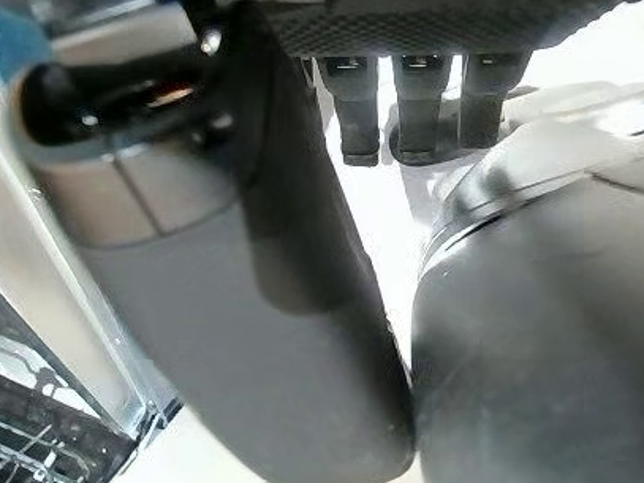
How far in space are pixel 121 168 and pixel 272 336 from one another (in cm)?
2.8

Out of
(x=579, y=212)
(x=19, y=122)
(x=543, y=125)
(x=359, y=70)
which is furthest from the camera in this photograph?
(x=543, y=125)

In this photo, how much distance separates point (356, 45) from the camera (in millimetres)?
69

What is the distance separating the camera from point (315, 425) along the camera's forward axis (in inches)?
2.95

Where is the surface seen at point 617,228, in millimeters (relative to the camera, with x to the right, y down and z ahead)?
(45, -2, 68)

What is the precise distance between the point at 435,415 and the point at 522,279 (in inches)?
0.97

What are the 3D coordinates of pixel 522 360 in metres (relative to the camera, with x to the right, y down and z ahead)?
(0.026, 0.016, 0.060)

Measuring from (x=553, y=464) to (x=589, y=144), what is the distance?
98 millimetres

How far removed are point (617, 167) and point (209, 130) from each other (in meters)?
0.081

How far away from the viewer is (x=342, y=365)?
70mm

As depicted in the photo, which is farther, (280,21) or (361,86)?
(361,86)

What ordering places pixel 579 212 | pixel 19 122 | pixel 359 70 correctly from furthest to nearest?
1. pixel 359 70
2. pixel 579 212
3. pixel 19 122

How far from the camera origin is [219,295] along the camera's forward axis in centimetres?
6.0

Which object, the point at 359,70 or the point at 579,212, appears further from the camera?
the point at 359,70

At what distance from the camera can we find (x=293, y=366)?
68 millimetres

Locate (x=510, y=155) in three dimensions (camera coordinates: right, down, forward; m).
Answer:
(0.059, -0.027, 0.144)

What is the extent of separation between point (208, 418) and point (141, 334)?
0.018 m

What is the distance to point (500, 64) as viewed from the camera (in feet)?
0.375

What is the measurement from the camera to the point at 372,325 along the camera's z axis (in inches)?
2.84

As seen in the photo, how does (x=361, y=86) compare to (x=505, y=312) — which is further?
(x=361, y=86)

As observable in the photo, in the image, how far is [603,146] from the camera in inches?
4.39

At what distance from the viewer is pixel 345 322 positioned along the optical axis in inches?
2.65

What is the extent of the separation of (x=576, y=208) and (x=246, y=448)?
69 millimetres
